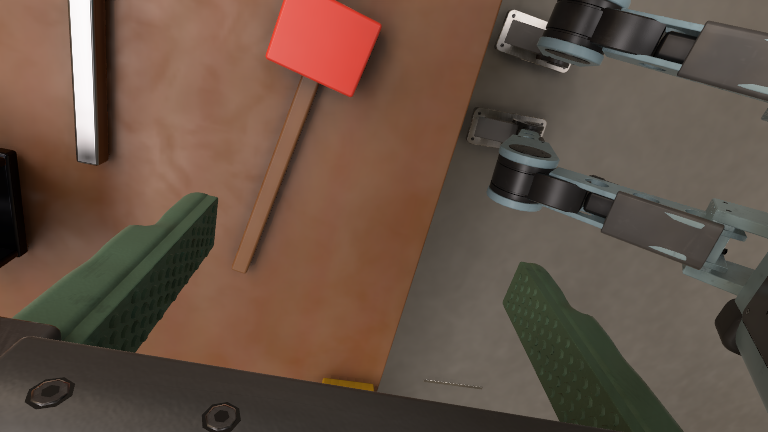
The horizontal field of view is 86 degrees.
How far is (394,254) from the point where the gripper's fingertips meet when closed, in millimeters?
179

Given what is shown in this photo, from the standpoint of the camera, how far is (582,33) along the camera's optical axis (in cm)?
55.2

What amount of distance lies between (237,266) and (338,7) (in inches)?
7.70

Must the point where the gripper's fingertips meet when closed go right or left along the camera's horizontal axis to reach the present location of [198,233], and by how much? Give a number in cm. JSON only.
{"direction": "left", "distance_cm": 5.2}

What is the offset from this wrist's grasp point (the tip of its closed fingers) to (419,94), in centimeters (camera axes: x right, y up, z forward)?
(2.9, 9.6, 12.7)

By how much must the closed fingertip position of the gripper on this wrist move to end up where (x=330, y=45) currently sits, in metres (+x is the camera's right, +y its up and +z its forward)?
(-0.026, 0.112, 0.085)

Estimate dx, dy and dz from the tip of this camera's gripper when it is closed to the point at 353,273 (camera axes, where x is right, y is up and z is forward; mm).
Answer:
(-20, -33, 182)

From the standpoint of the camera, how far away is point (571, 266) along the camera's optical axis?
4.199 ft

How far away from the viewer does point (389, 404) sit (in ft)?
0.204

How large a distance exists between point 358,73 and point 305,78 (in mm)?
38

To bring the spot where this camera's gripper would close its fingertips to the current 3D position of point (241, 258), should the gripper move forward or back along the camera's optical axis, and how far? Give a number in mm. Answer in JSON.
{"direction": "forward", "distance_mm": 158}

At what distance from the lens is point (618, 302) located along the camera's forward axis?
1.352 m

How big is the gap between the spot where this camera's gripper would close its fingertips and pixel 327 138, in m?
0.155

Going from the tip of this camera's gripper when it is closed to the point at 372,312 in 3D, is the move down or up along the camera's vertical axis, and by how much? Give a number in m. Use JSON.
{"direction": "down", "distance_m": 0.069}

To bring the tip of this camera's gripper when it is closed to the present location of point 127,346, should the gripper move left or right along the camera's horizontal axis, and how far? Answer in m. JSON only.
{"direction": "left", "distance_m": 0.052}

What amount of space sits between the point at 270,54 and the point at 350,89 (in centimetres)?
4.9

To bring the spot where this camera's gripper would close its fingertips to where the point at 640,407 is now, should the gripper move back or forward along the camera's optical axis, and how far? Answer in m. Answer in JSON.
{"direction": "back", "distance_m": 0.058}

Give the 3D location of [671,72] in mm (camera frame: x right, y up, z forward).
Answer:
(377, 188, 540)

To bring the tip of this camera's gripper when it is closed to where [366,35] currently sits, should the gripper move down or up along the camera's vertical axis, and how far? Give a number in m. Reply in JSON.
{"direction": "up", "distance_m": 0.117}

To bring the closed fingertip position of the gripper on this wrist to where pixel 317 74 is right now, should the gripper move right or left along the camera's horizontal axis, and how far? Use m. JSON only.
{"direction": "left", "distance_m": 0.034}
